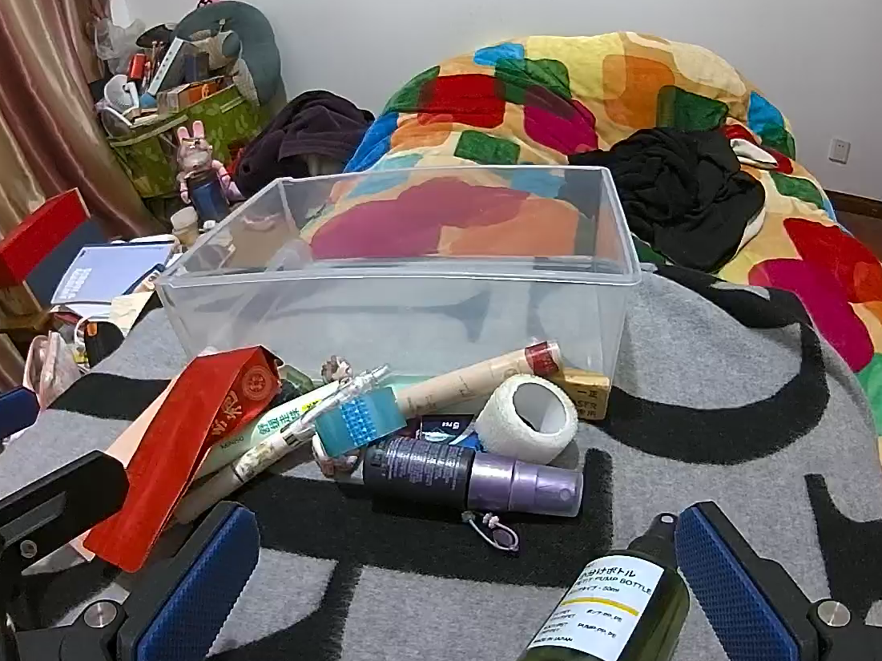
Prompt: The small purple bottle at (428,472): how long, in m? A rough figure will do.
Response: 0.09m

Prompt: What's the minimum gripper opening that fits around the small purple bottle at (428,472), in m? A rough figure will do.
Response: 0.02m

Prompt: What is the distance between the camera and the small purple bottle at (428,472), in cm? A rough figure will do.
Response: 19cm

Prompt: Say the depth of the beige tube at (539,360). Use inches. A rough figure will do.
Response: 9in

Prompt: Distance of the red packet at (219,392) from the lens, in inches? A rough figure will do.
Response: 8in

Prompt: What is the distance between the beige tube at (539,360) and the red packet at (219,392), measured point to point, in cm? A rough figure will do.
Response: 15cm

